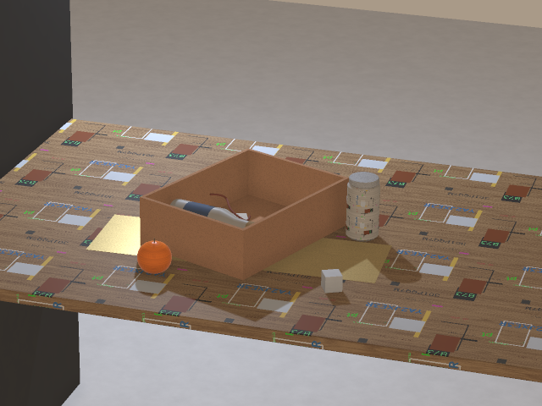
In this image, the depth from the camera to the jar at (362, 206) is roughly 4.28 metres.
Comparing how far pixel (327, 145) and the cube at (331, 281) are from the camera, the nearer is the cube at (331, 281).
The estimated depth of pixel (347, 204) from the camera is 4.31 metres.
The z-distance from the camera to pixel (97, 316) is 5.78 metres.
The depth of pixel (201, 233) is 4.15 metres.
